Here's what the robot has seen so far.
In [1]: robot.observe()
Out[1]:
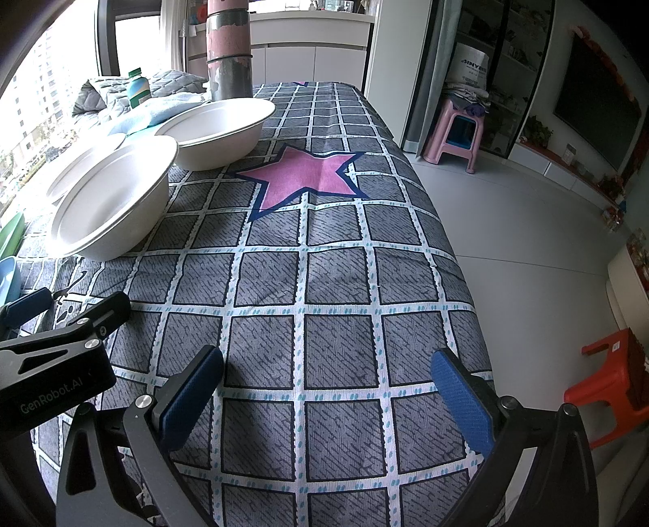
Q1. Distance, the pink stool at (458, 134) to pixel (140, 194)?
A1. 72.5 in

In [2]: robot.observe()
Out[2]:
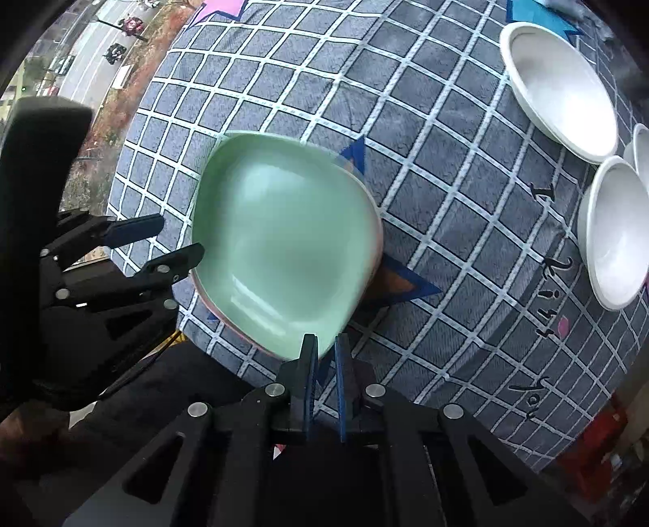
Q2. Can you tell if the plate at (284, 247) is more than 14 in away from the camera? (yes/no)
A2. No

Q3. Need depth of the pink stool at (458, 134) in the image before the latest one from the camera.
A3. 52.8 in

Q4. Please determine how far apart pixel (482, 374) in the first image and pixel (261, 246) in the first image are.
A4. 5.7 in

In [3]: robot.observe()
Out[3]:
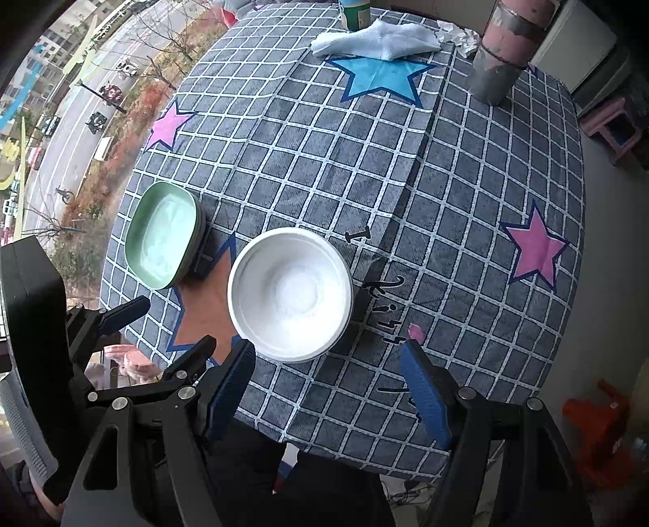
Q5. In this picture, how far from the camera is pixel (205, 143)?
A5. 11.8 in

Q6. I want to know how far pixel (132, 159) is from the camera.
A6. 48.3 in

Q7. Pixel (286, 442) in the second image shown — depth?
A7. 2.4 in

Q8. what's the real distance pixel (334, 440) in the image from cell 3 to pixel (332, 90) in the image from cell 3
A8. 18.1 in

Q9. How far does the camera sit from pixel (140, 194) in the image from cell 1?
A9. 4.3 in

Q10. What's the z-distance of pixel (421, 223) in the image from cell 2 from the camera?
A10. 6.8 in

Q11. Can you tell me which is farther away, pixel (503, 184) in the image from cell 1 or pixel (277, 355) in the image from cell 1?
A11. Pixel (503, 184) in the image from cell 1

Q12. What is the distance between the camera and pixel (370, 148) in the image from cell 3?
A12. 10.5 in

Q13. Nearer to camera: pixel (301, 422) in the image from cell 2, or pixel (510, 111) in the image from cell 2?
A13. Pixel (301, 422) in the image from cell 2

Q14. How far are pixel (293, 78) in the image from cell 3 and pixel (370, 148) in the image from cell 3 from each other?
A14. 6.8 in

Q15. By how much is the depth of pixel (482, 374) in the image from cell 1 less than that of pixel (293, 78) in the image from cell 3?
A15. 7.1 in

